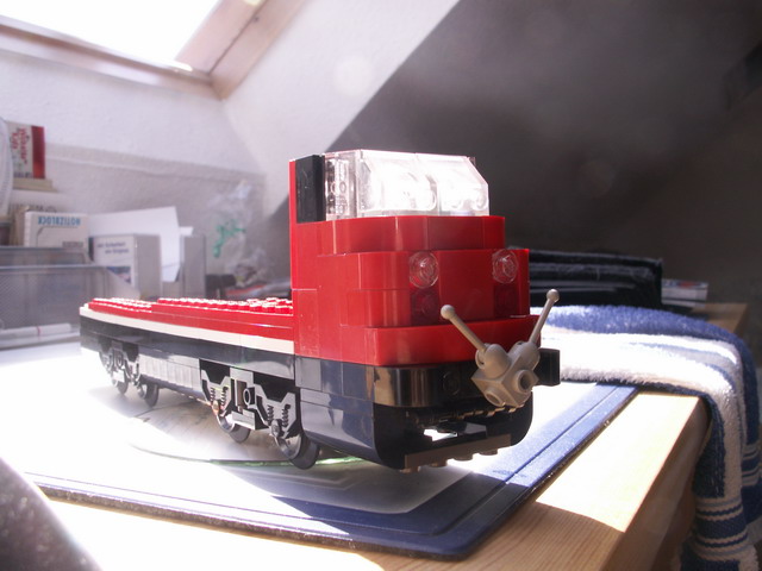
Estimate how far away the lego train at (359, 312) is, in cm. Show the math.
Opposite edges: (82, 306), (556, 303)
Actual size ~ 16.9 cm
Size in pixels = sqrt((556 - 82)**2 + (306 - 303)**2) = 474 px
Focal length ~ 770 px
Depth = focal length * actual size / size in pixels = 770 * 16.9 / 474 = 27.5 cm
